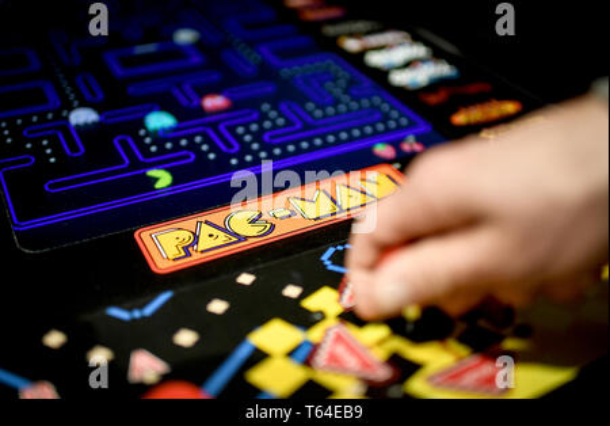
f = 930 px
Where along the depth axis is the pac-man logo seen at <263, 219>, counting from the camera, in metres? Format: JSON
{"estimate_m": 0.40}
